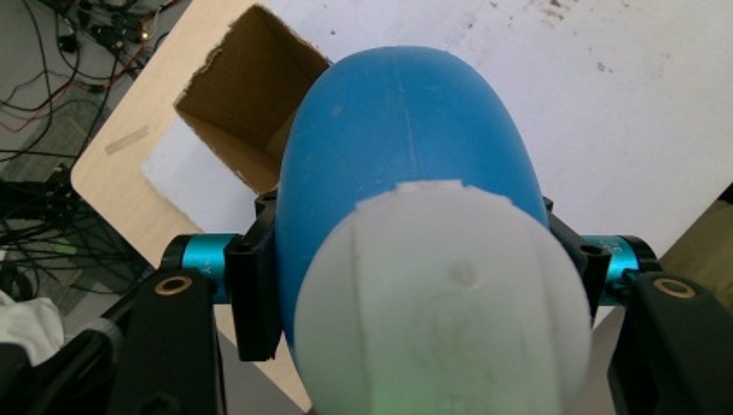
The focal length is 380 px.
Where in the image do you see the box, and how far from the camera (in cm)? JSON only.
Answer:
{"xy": [241, 104], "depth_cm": 32.9}

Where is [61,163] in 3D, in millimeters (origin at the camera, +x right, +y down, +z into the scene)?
(-993, -144, 1210)

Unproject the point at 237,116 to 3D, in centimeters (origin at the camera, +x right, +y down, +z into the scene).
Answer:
(-11.6, -8.2, 33.8)

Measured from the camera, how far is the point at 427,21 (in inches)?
15.93

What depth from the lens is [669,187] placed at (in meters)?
0.364

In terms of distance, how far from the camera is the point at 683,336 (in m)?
0.060

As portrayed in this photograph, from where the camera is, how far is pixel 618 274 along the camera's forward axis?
84 millimetres

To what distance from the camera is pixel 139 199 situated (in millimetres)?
451

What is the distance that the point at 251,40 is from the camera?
27.7 centimetres

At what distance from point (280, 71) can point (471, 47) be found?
0.670ft

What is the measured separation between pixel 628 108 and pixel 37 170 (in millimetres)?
1593

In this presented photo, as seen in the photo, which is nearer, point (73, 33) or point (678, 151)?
point (678, 151)

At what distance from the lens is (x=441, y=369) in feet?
0.179

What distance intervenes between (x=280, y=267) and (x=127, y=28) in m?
1.418

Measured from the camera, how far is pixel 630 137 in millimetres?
371

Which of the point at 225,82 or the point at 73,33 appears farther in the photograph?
the point at 73,33

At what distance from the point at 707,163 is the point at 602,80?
127mm

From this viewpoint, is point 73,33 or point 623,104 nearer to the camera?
point 623,104

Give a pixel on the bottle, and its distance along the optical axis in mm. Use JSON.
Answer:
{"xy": [407, 137], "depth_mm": 79}
